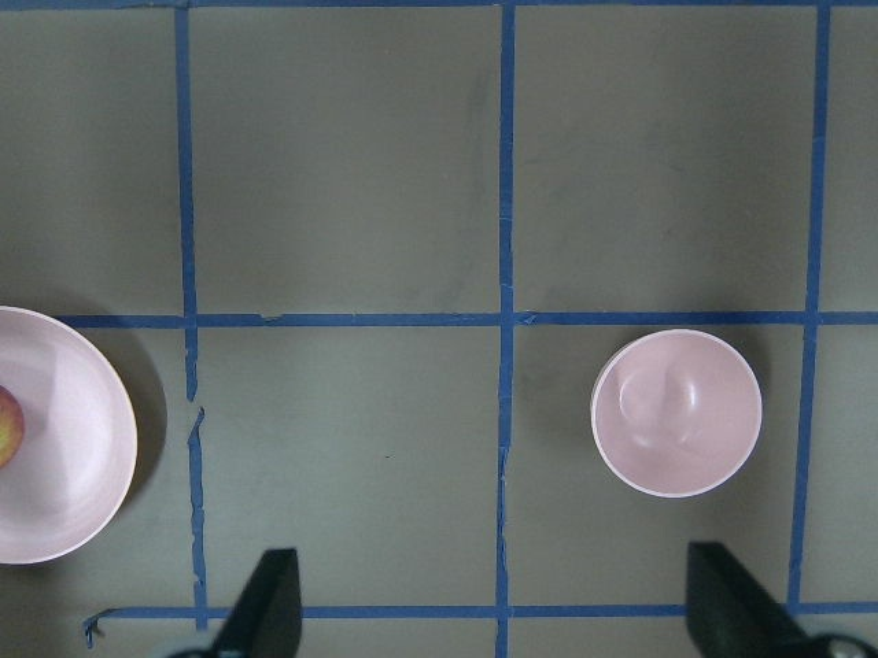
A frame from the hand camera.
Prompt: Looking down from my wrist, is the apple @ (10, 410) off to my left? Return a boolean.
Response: True

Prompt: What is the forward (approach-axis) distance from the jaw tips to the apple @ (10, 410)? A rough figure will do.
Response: 30 centimetres

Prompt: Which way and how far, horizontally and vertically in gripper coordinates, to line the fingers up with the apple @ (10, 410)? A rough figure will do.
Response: Left 33 centimetres, then down 3 centimetres

